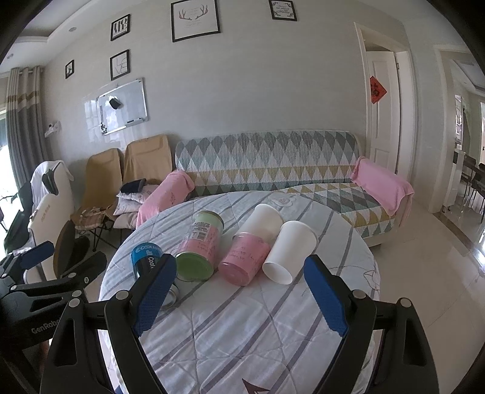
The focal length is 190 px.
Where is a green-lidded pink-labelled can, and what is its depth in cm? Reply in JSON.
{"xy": [196, 255], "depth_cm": 26.8}
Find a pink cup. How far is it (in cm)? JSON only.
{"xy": [248, 252], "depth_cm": 27.3}
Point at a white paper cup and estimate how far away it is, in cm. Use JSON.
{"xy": [295, 244], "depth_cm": 27.0}
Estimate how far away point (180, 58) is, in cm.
115.5
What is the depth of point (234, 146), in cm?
139.4
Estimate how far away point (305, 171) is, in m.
1.40
